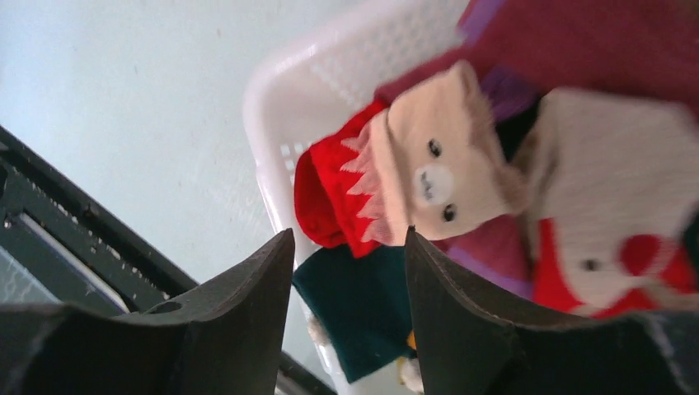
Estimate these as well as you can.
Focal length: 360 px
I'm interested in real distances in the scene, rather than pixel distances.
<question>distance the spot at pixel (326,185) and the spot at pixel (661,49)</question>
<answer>about 17.5cm</answer>
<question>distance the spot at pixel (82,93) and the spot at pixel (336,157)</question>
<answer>about 38.2cm</answer>
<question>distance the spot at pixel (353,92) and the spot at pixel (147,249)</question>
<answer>about 31.5cm</answer>
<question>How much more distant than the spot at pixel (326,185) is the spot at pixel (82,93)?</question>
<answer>about 20.1cm</answer>
